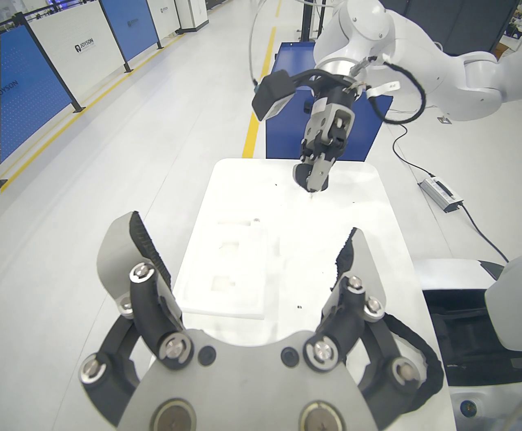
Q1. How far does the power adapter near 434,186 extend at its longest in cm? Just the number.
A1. 28

